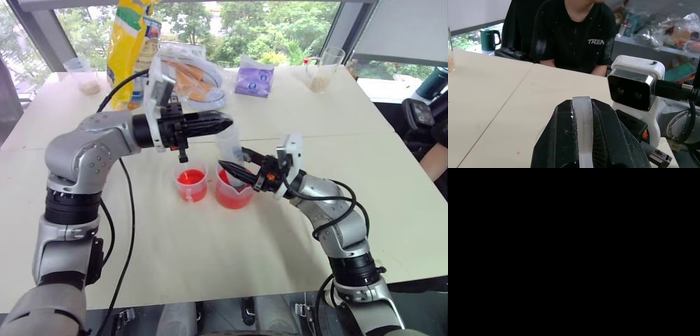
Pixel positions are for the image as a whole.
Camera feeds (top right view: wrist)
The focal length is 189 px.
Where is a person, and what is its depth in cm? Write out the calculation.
Pixel: (574, 25)
Edges: (536, 14), (616, 28)
Size in pixels = √((616 − 536)² + (28 − 14)²) = 81 px
Real size ≈ 41.0 cm
Depth = focal length × real size / size in pixels = 189 × 41.0 / 81 = 95.7 cm
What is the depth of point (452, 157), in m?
0.296
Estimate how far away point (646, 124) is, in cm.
18.1
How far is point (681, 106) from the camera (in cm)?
24.7
